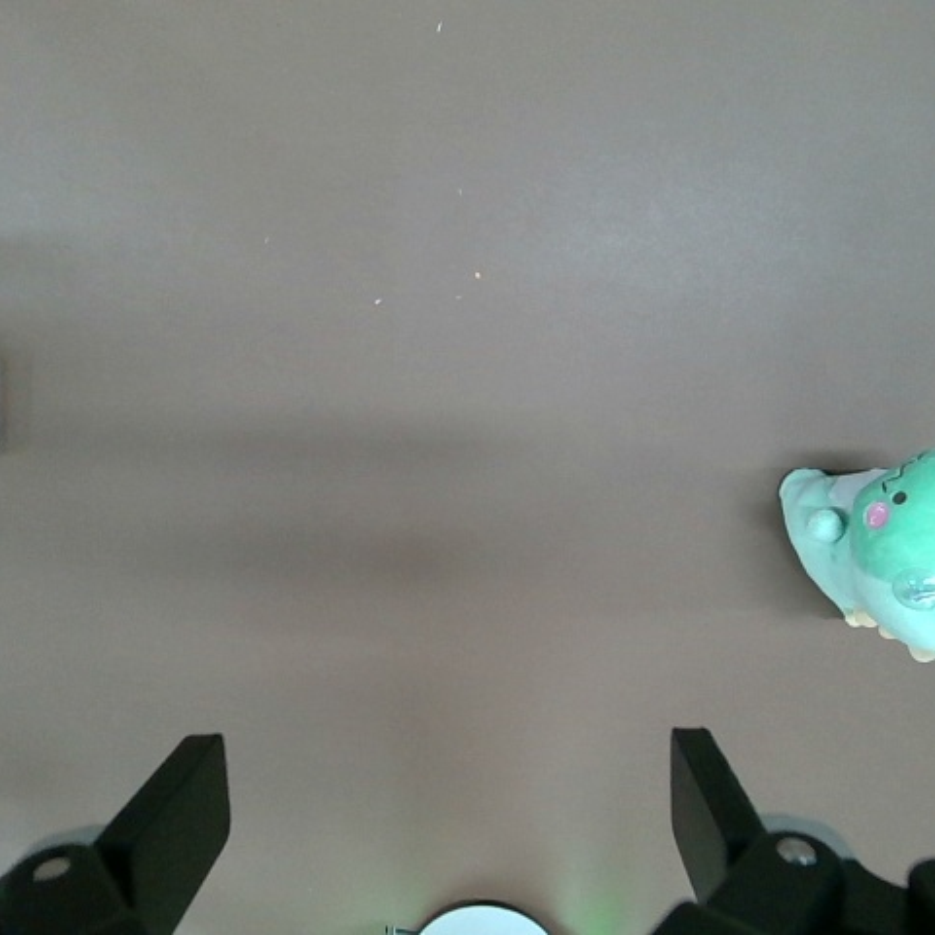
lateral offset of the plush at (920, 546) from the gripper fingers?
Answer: 25.9 cm right
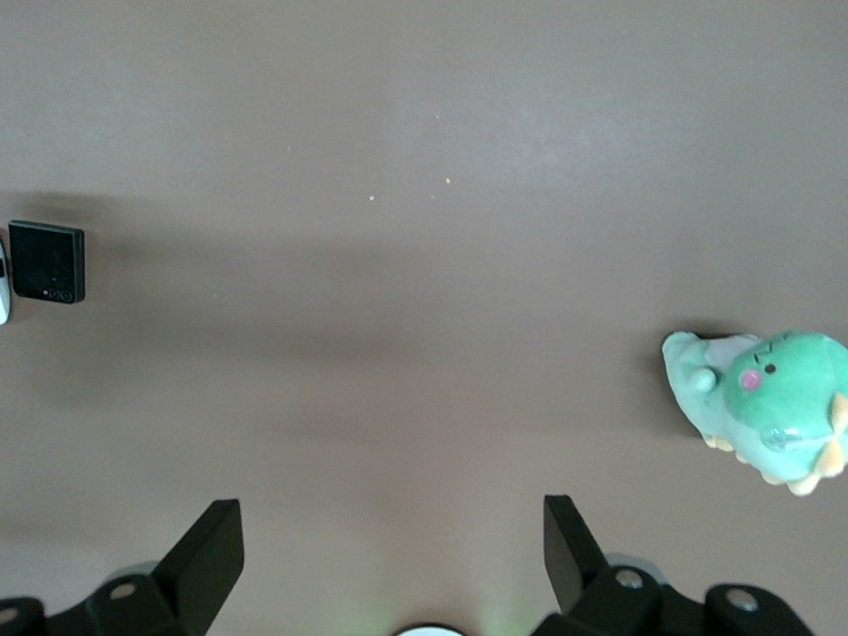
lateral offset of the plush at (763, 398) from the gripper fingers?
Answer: 28.3 cm right
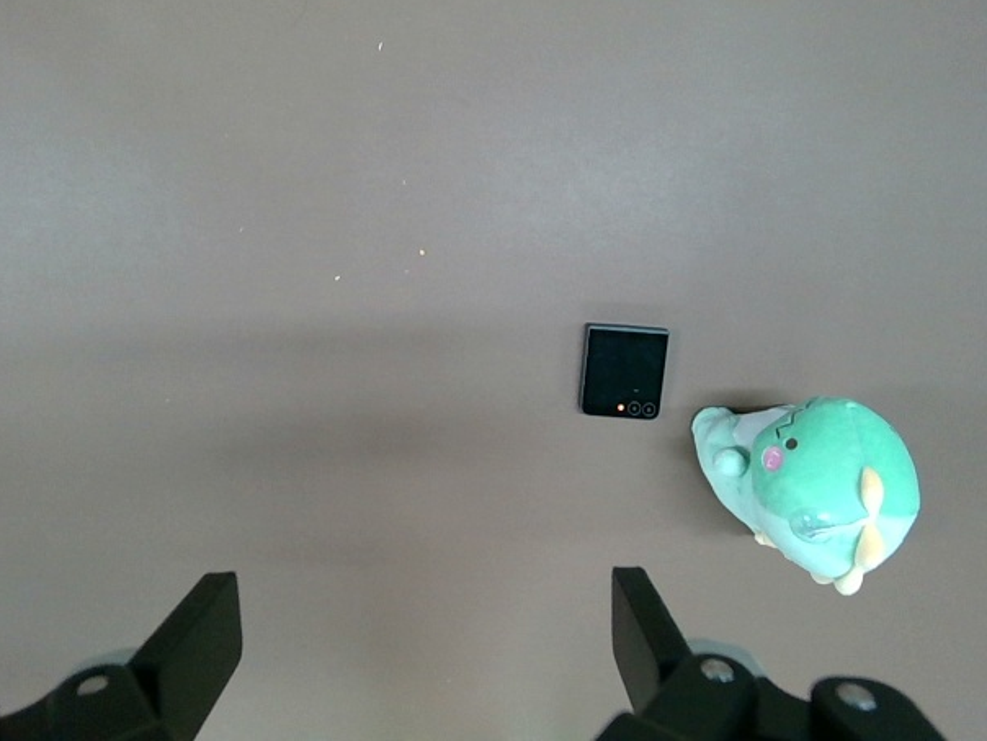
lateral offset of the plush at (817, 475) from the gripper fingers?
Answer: 24.4 cm right
